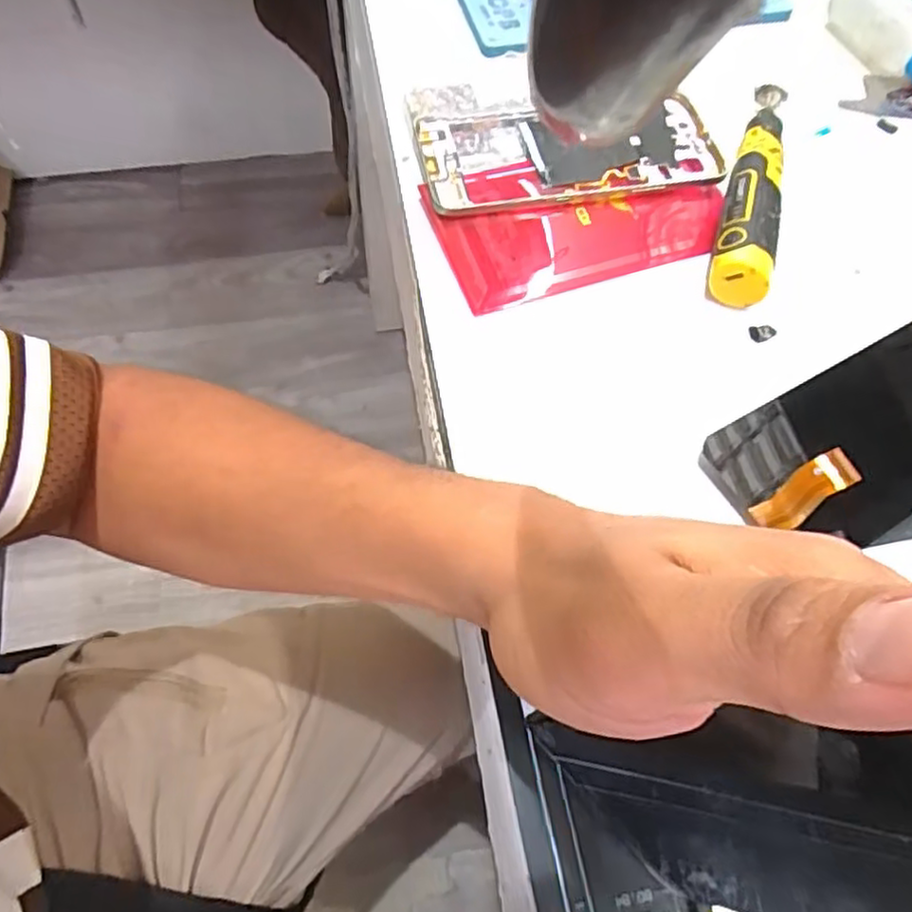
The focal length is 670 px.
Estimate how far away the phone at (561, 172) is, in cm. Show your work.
Edges: (420, 168), (712, 139)
Physical span across the line of sight ≈ 16.6 cm
Span in the image = √((712 − 420)² + (168 − 139)²) = 293 px
Distance from the camera = focal length × physical span / span in the image = 670 × 16.6 / 293 = 38.0 cm
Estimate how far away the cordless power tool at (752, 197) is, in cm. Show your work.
Edges: (780, 87), (730, 309)
Physical span across the line of sight ≈ 12.4 cm
Span in the image = √((780 − 730)² + (309 − 87)²) = 228 px
Distance from the camera = focal length × physical span / span in the image = 670 × 12.4 / 228 = 36.4 cm
